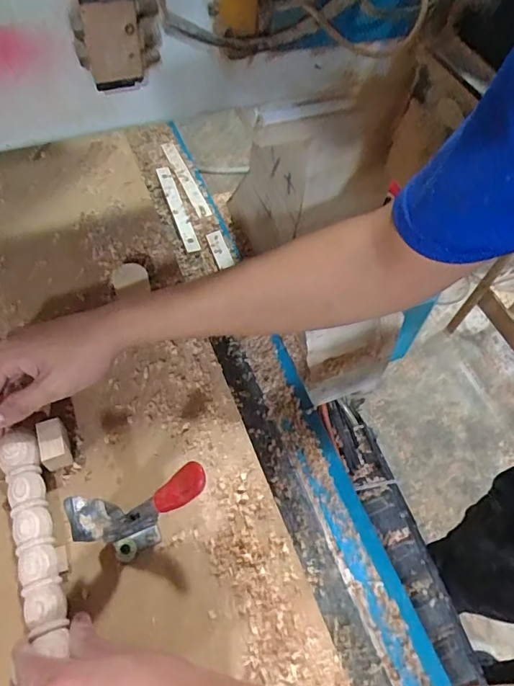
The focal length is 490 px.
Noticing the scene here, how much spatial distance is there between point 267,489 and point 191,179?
24.71 inches

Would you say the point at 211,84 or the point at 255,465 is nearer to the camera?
the point at 211,84

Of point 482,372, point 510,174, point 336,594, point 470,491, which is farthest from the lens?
point 482,372

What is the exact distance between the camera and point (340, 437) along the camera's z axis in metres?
0.79

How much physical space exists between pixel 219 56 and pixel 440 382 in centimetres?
144.5

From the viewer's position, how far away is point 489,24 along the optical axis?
1.243ft

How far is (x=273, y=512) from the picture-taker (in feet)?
1.44

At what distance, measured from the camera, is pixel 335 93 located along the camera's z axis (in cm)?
45.9

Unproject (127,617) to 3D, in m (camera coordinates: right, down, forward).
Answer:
(-0.102, 0.218, 0.391)

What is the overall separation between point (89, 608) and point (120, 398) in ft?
0.61

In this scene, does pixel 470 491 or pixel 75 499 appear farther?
pixel 470 491

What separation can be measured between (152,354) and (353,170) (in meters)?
0.30

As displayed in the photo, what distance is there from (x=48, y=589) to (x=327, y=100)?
48.0 centimetres

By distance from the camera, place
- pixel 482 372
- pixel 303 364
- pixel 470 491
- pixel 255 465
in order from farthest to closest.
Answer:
pixel 482 372 → pixel 470 491 → pixel 303 364 → pixel 255 465

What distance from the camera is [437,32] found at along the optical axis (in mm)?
422

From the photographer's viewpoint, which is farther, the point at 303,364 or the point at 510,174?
the point at 303,364

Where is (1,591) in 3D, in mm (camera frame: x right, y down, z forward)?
(-205, 199, 395)

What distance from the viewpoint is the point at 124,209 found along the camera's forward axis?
64.6 centimetres

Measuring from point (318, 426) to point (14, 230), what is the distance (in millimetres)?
465

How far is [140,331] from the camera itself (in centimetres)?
42.7

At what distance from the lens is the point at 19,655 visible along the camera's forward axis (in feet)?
1.08

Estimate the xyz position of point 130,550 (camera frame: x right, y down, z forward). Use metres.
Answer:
(-0.107, 0.176, 0.418)

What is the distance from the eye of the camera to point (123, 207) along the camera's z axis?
64.9 cm
